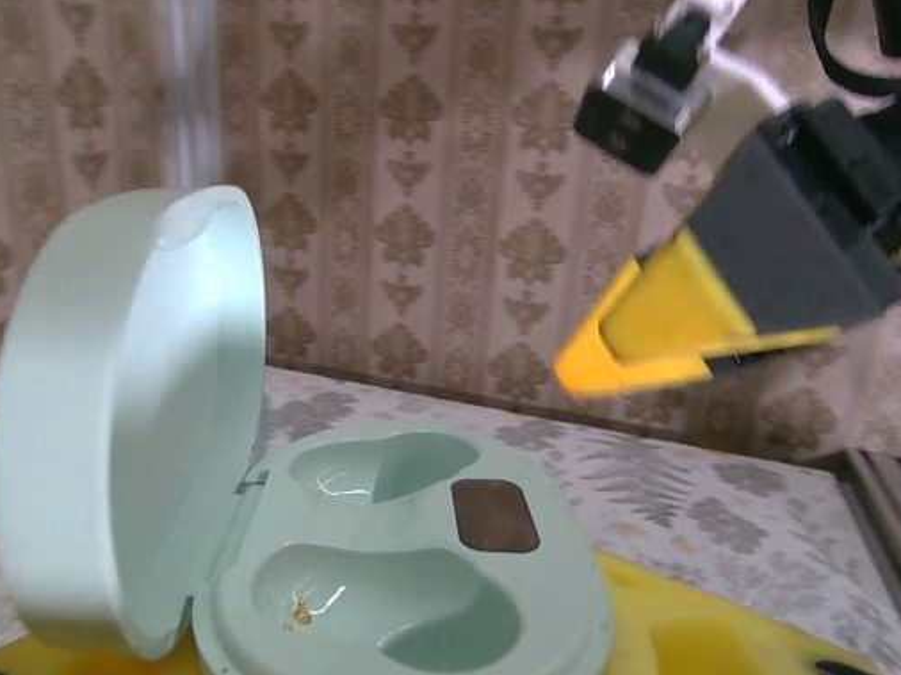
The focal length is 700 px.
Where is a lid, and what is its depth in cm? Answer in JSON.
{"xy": [81, 547], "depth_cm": 4.7}
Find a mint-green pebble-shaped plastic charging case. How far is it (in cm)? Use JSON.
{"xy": [390, 592], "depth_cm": 6.9}
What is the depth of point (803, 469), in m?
0.64
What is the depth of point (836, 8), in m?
0.58
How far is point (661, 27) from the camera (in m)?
0.24
